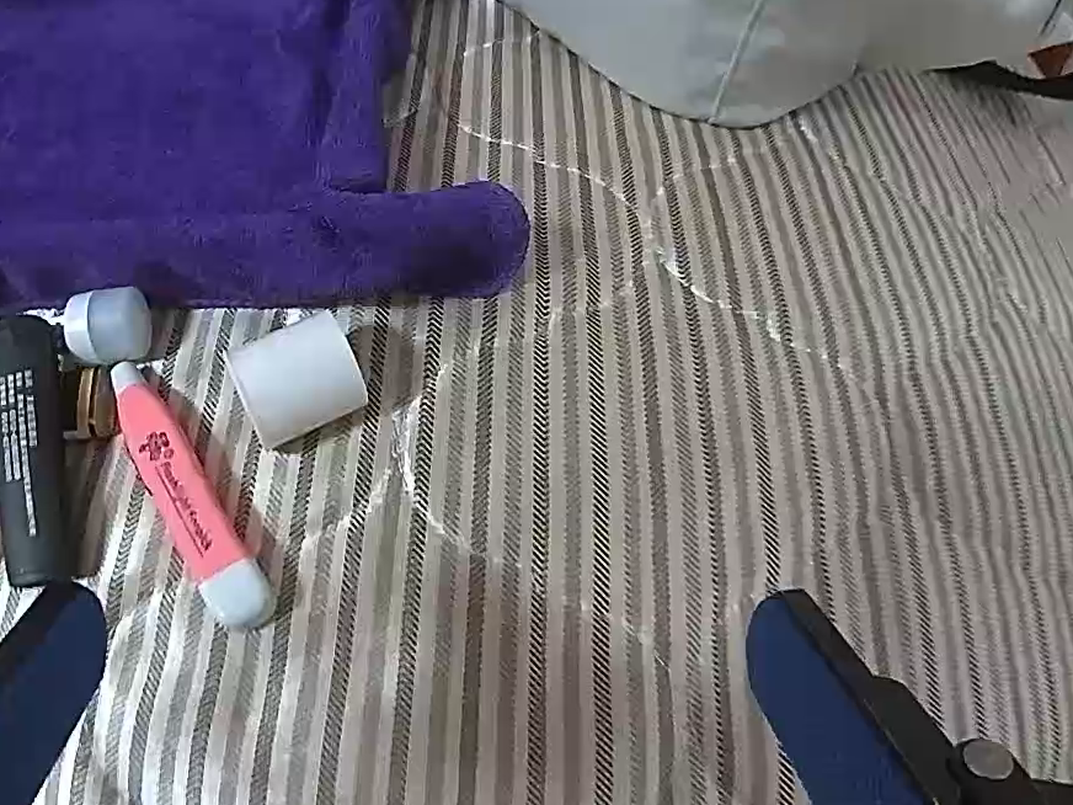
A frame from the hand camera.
is the purple towel at [140, 106] down or up from the small white roll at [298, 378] in the frame
Up

Is the purple towel at [140, 106] at a smaller or larger distance from the camera than the small white roll? Say closer or farther.
Farther

Is the small white roll narrow enough to fit in the gripper, which opens to 20 mm?
No

With the wrist camera held in place, toward which side should the small white roll be moved to centre it horizontally in the image?
Right

Which lateral direction should the purple towel at [140, 106] be displaced in so that it is horizontally centred in the frame, the camera remaining stationary?
Right

